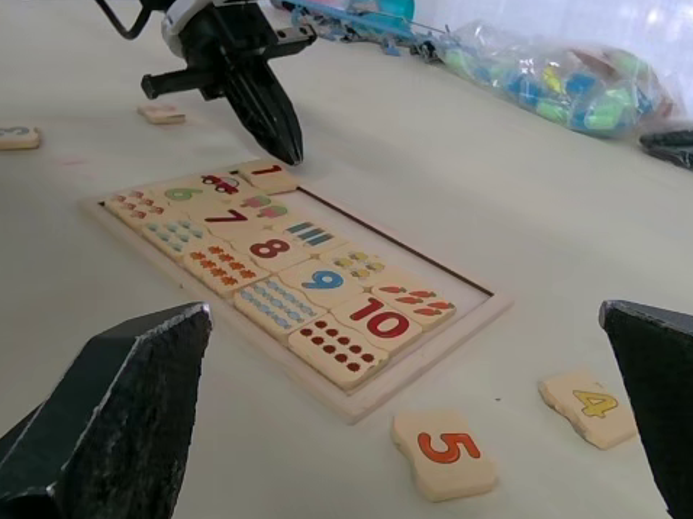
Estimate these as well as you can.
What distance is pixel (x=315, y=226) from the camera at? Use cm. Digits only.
32.3
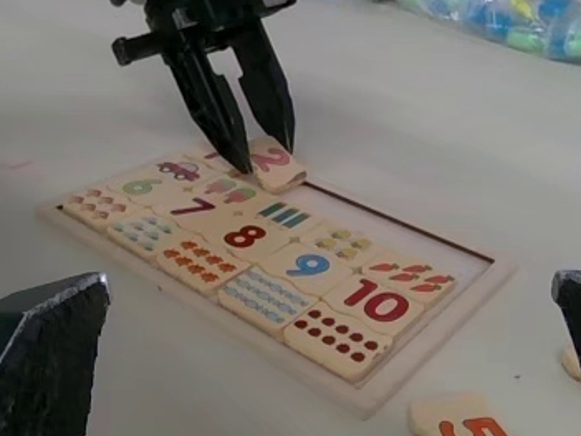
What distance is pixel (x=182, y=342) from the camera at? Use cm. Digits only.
25.0
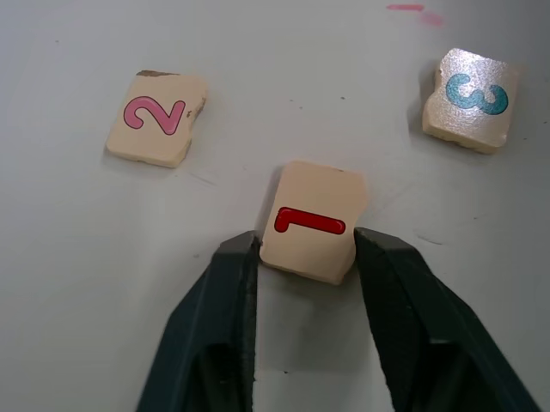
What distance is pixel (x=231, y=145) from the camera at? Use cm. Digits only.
11.5
